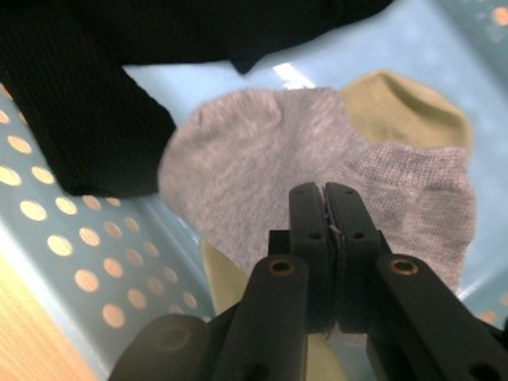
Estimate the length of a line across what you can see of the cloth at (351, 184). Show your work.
Physical size ~ 13.9 cm
Opposite edges: (161, 169), (472, 195)
Size in pixels = sqrt((472 - 161)**2 + (195 - 169)**2) = 312 px
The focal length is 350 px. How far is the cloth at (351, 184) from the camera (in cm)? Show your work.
Distance = focal length * physical size / size in pixels = 350 * 13.9 / 312 = 15.6 cm
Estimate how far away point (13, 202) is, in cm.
11.4
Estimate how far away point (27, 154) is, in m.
0.134
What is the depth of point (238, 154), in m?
0.168
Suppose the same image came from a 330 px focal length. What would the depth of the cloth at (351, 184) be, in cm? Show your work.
Distance = focal length * physical size / size in pixels = 330 * 13.9 / 312 = 14.7 cm
